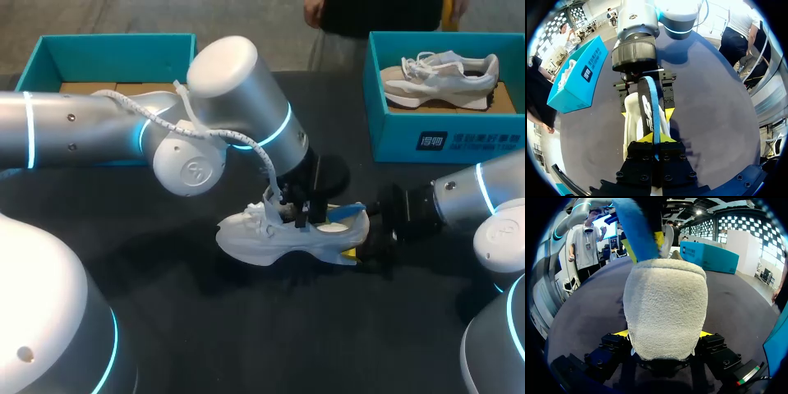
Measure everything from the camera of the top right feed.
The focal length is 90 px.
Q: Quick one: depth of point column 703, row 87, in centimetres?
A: Around 24.5 centimetres
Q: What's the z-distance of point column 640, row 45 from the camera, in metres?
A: Around 0.090 metres
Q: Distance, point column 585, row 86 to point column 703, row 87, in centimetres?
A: Around 41.0 centimetres
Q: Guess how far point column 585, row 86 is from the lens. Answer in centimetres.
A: Around 23.7 centimetres
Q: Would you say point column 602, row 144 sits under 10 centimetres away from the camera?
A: No
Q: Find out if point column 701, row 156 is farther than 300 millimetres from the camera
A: No
